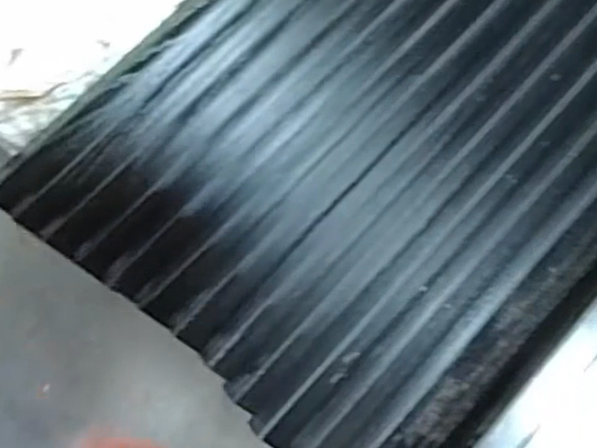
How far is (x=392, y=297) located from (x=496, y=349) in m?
0.059

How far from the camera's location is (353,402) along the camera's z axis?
31.7 cm

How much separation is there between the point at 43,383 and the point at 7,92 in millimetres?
1135

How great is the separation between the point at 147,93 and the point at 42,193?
0.074 metres

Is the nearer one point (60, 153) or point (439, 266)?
point (439, 266)

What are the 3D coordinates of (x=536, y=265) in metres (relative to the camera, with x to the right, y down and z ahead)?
(0.121, 0.021, 0.319)

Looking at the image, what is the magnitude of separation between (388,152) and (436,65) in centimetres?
5.6

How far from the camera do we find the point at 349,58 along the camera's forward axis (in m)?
0.358

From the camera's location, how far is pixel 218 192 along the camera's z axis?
0.354 meters

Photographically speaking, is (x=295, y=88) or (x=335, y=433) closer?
(x=335, y=433)

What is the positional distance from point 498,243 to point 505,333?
1.80 inches

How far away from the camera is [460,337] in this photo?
1.044ft

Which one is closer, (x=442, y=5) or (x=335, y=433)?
(x=335, y=433)

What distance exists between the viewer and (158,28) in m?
0.378

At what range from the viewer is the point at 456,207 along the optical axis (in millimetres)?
335

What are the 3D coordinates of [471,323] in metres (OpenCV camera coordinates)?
(0.087, 0.049, 0.319)

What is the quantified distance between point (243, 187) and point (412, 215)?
90mm

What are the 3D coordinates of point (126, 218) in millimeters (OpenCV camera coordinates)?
(-86, -3, 356)

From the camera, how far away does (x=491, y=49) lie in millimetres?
348

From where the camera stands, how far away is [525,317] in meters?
0.325

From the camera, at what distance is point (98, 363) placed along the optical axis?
4.432 feet
